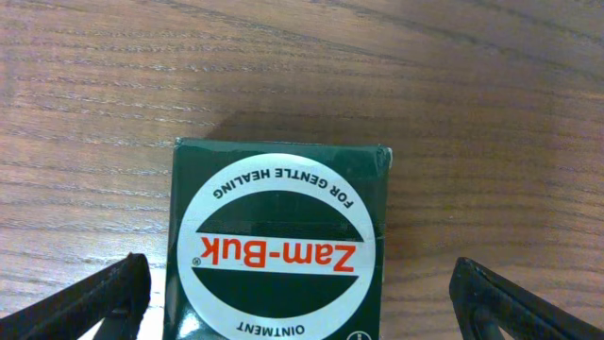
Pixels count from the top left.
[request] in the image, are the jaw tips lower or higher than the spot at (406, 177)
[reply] lower
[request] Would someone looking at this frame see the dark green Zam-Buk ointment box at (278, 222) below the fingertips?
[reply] no
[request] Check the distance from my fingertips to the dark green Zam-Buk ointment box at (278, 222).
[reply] 0.9 inches
